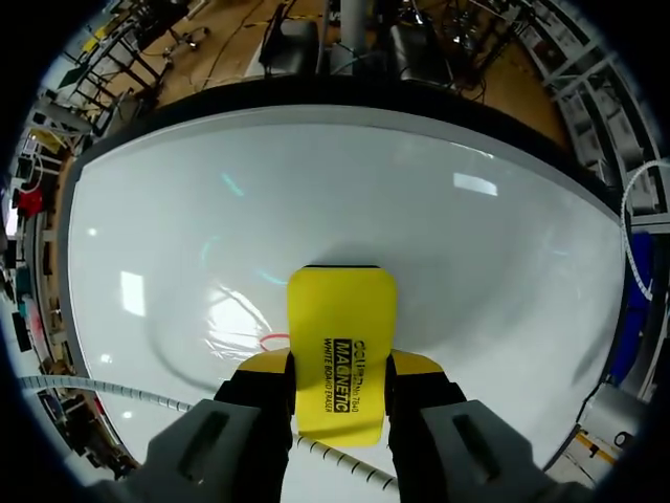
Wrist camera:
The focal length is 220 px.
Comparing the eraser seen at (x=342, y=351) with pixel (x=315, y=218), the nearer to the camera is the eraser seen at (x=342, y=351).
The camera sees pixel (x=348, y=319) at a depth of 9.0 cm.
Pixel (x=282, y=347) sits 12.4 cm from the camera.
